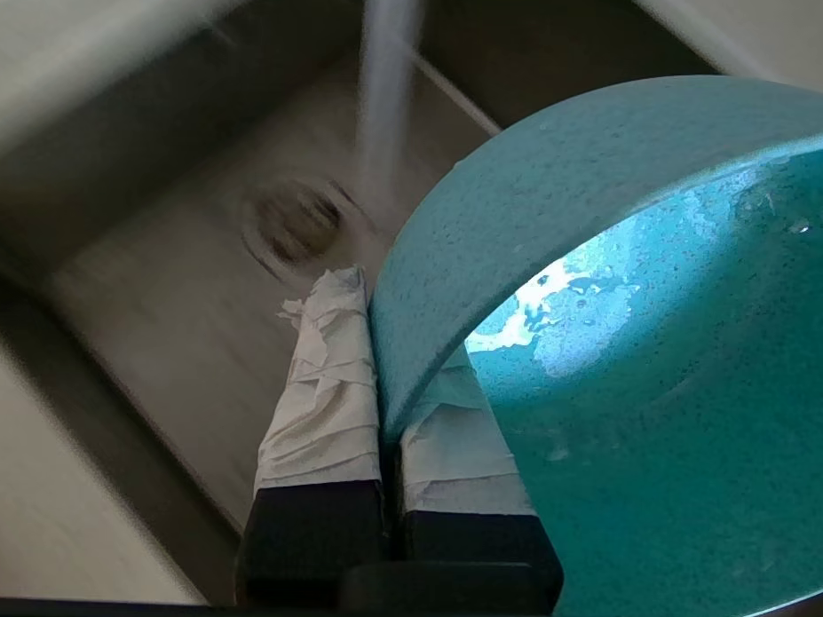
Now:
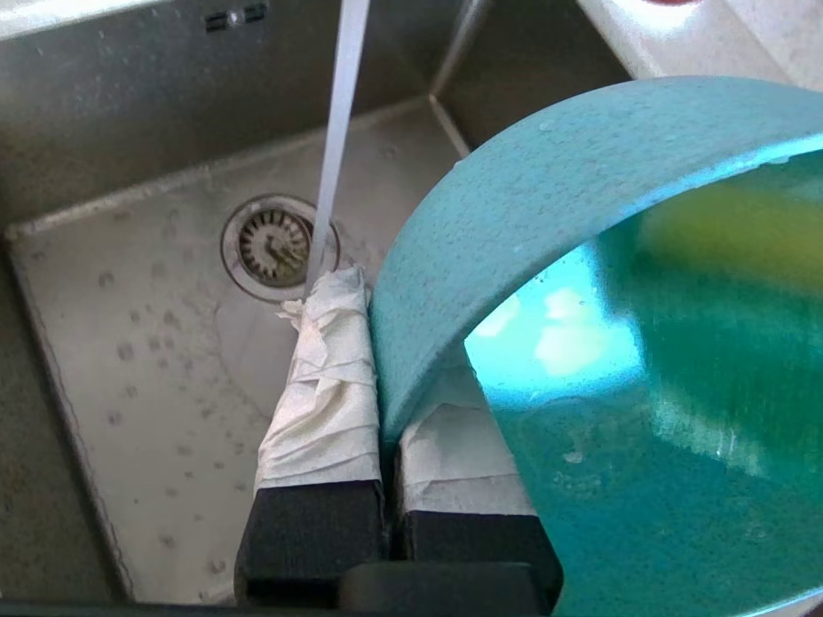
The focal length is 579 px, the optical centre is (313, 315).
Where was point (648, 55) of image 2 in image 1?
out of view
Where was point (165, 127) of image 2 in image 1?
[179, 155]
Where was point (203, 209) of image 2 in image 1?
[229, 220]
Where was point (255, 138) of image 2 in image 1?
[257, 138]
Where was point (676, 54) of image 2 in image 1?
out of view
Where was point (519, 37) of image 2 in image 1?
out of view
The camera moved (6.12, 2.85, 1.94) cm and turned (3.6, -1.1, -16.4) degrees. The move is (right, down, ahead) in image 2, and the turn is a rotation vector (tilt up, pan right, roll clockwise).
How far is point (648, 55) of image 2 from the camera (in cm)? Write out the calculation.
In image 1: out of view, so can't triangulate
Depth by eye: about 42.3 cm
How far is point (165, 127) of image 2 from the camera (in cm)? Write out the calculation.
In image 1: (179, 155)
Lens distortion: small
Corrected for the turn = (179, 155) rotated by (-3.6, 1.1, 16.4) degrees = (237, 165)
Shift in x = 237 - 165 = 72 px
Pixels from centre = 237 - 313 = -76 px
Depth = (focal length * move right - pixels from centre * move ahead) / shift = (579 * 6.12 - (-76) * 1.94) / 72 = (3543.48 - (-147.44)) / 72 = 3690.92 / 72 = 51.3 cm
